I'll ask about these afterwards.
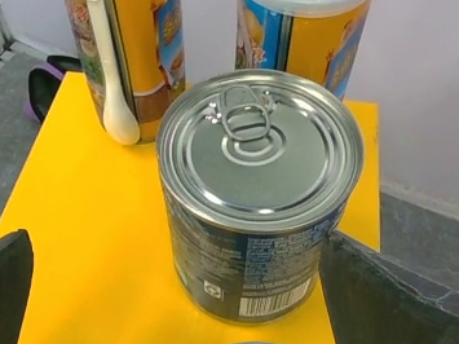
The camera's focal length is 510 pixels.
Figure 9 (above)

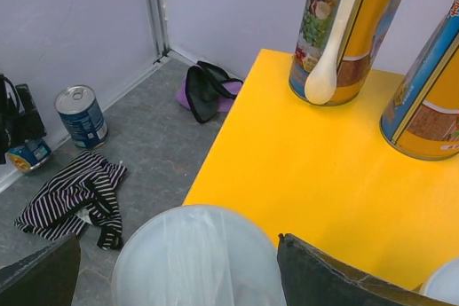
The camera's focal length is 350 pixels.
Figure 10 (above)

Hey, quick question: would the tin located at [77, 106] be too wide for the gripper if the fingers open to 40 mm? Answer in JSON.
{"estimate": true}
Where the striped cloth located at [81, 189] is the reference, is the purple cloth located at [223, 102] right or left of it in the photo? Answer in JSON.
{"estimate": "right"}
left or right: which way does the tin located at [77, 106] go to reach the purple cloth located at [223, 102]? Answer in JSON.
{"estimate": "right"}
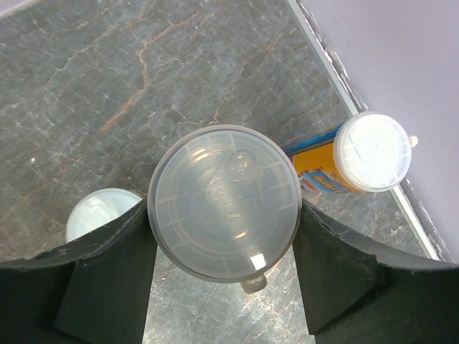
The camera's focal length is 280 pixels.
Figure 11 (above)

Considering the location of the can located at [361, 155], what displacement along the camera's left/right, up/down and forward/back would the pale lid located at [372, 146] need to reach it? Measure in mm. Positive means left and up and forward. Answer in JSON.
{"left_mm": 10, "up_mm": -8, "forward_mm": -2}
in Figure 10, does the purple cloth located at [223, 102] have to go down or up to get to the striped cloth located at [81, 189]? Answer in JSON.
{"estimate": "down"}
